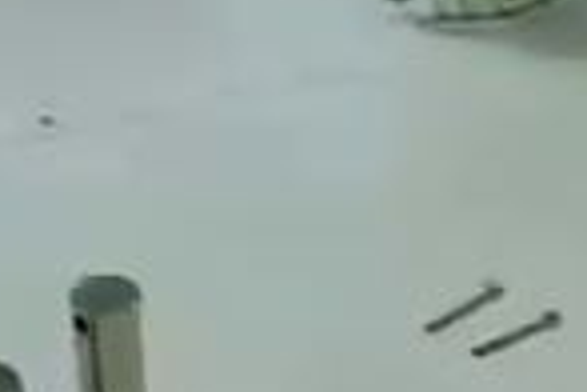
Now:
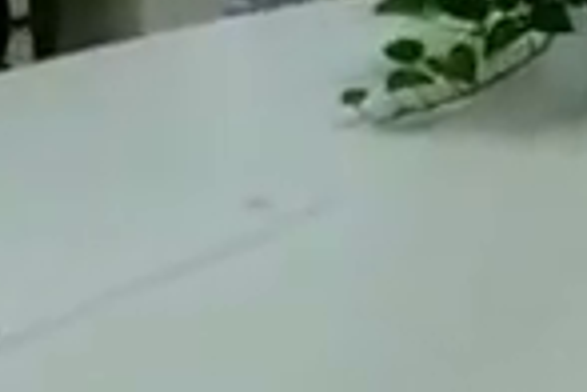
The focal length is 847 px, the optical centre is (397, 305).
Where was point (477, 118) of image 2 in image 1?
[512, 35]
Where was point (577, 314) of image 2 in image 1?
[583, 183]
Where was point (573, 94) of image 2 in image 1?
out of view
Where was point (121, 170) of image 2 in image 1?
[172, 26]
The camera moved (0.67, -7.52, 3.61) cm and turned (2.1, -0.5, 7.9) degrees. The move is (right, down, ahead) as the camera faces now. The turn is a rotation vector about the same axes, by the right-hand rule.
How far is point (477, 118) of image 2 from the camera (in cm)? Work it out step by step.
Same point in image 1: (512, 35)
Lens distortion: too large to triangulate
Depth ≈ 78.1 cm
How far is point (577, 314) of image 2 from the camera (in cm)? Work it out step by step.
Same point in image 1: (583, 183)
Lens distortion: small
Without the rotation = (583, 183) rotated by (-2.1, 0.5, -7.9) degrees = (573, 189)
Shift in y = 189 - 314 = -125 px
Pixels from centre = 189 - 305 = -116 px
Depth = (focal length * move down - pixels from centre * move ahead) / shift = (847 * (-7.52) - (-116) * 3.61) / (-125) = (-6369.44 - (-418.76)) / (-125) = -5950.68 / (-125) = 47.6 cm
